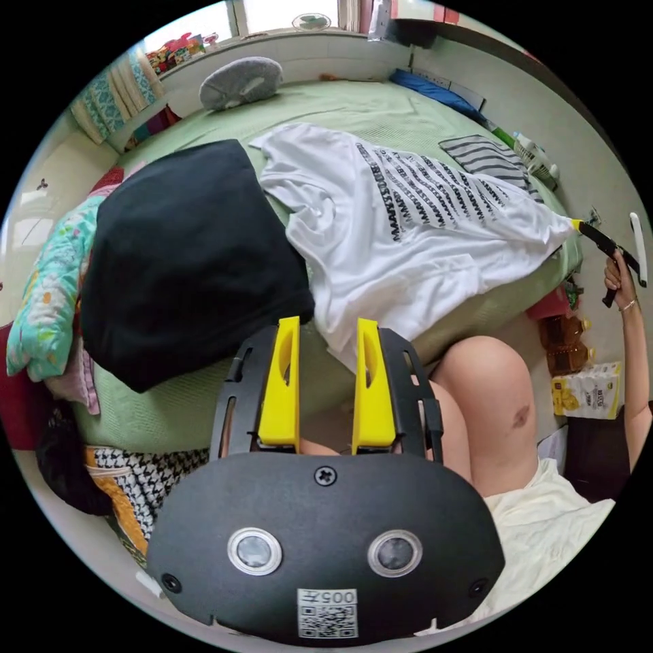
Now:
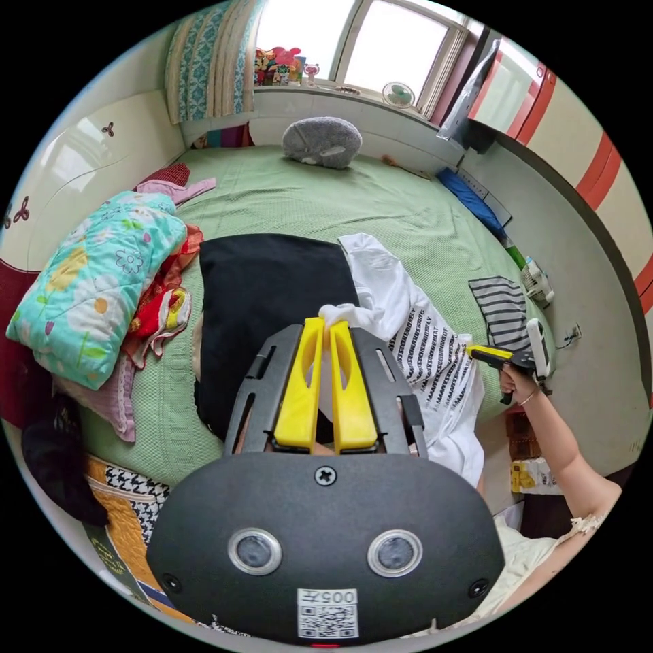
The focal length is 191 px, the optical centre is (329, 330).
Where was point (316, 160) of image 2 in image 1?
[239, 100]
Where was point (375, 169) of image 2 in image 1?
[310, 87]
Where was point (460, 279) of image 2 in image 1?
[426, 142]
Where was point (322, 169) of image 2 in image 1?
[249, 104]
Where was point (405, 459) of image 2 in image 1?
on the gripper
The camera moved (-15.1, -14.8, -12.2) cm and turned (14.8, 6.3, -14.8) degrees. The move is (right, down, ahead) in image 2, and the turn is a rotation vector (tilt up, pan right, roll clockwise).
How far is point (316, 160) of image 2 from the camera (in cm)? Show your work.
Same point in image 1: (239, 100)
Lens distortion: too large to triangulate
Depth ≈ 82.2 cm
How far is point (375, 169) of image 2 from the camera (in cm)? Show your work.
Same point in image 1: (310, 87)
Lens distortion: too large to triangulate
Depth ≈ 100.1 cm
